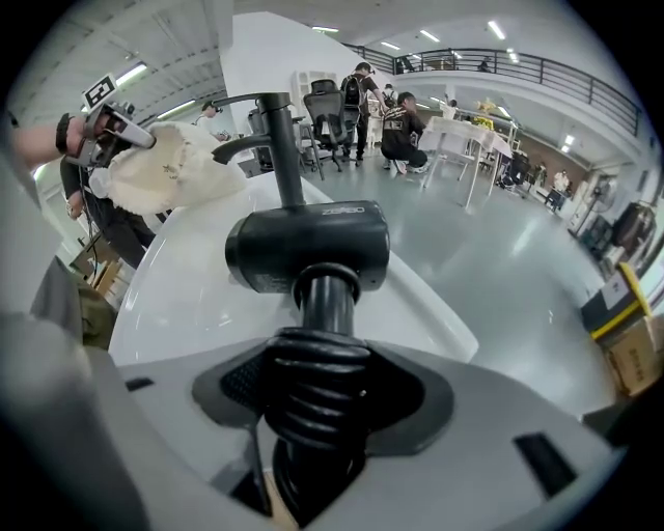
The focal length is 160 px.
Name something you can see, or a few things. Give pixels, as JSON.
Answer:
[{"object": "black cord", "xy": [311, 400]}]

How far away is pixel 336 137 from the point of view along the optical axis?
161.9 centimetres

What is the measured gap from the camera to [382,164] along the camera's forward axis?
7.154ft

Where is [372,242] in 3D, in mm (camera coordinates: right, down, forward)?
(34, -15, 102)

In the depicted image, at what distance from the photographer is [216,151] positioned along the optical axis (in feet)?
0.524

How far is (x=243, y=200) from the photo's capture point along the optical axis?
33.6 cm

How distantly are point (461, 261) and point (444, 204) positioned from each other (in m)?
0.779

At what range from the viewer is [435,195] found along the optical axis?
1320mm

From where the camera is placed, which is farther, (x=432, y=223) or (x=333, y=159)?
(x=333, y=159)

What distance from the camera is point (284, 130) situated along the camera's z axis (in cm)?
16.9

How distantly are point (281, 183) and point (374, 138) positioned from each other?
475.2 centimetres

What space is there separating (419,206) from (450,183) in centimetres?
114.7

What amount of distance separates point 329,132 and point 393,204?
129.6cm

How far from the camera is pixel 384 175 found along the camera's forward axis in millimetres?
1752

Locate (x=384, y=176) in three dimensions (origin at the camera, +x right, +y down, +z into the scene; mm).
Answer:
(763, -1096, 1725)

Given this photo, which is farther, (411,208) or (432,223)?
(411,208)

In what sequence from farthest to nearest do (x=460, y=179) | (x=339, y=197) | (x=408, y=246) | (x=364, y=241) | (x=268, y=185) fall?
1. (x=460, y=179)
2. (x=339, y=197)
3. (x=408, y=246)
4. (x=268, y=185)
5. (x=364, y=241)

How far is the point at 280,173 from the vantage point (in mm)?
211
